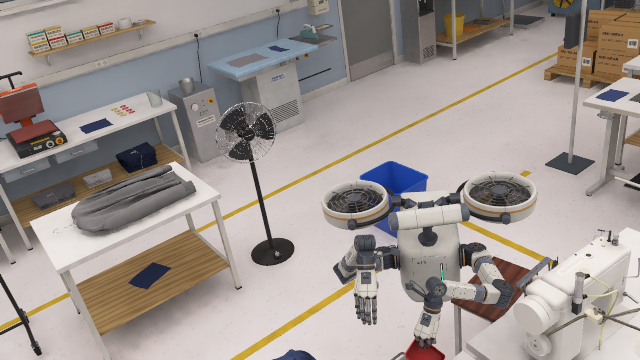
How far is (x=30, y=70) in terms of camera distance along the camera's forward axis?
4734 mm

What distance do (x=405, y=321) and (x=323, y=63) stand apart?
4127mm

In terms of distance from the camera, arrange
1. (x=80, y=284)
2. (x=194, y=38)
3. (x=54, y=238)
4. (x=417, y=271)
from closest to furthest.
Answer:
(x=417, y=271) < (x=54, y=238) < (x=80, y=284) < (x=194, y=38)

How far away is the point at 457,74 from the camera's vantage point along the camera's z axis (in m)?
6.709

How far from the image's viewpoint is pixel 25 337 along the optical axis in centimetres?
359.6

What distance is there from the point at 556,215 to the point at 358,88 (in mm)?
3427

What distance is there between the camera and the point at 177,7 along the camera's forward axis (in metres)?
5.339

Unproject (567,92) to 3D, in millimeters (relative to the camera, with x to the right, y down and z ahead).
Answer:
(2635, -932, 5758)

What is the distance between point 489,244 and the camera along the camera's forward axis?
12.258ft

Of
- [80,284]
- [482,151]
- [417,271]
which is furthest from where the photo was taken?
[482,151]

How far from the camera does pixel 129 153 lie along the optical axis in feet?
16.822

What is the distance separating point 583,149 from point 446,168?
1183 millimetres

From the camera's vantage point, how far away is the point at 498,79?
636.6 cm

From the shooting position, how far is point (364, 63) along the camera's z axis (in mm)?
7038

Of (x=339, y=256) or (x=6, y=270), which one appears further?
(x=6, y=270)

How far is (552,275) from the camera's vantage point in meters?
1.806

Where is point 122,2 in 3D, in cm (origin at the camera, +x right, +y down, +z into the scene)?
(-183.2, -164.6, 501.6)

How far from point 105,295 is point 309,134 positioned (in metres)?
2.888

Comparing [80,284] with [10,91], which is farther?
[10,91]

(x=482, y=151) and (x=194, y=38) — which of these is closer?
(x=482, y=151)

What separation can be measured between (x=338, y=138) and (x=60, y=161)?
2605mm

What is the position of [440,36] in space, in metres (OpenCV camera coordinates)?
(1.665, -1.983, 7.474)

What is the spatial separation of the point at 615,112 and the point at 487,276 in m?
2.239
